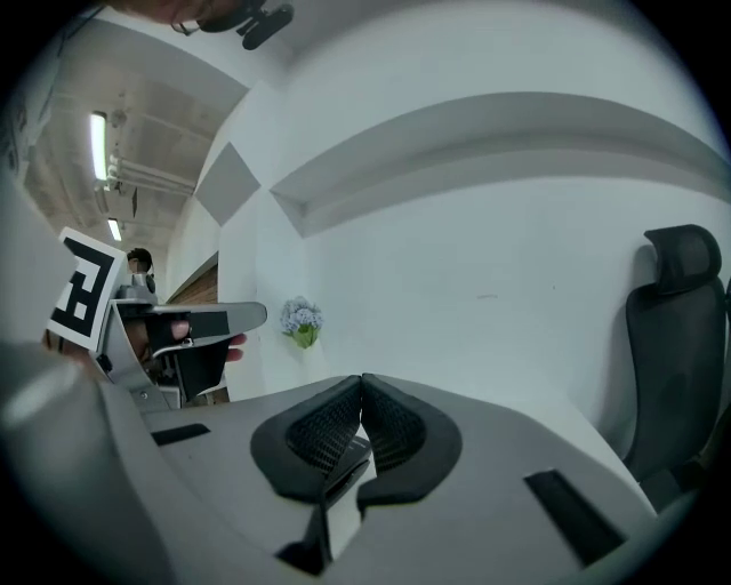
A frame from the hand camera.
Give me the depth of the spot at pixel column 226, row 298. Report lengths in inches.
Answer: About 23 inches.
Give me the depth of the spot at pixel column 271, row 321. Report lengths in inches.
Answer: About 19 inches.
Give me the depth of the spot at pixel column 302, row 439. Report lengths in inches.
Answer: About 2 inches.
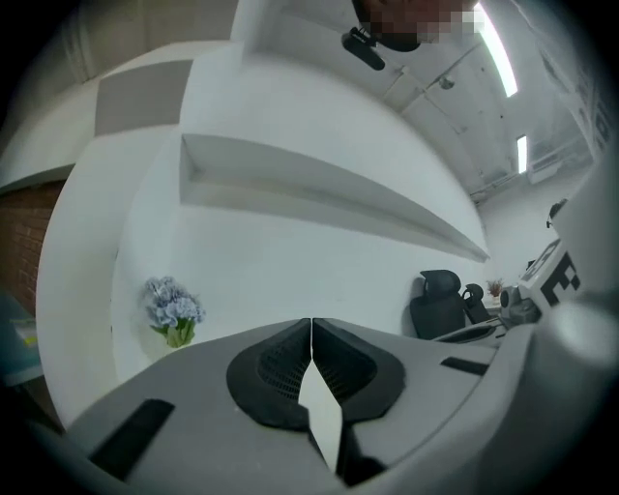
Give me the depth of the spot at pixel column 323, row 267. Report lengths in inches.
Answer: About 21 inches.
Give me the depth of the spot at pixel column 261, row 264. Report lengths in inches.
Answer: About 17 inches.
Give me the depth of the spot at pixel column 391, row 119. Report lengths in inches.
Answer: About 39 inches.
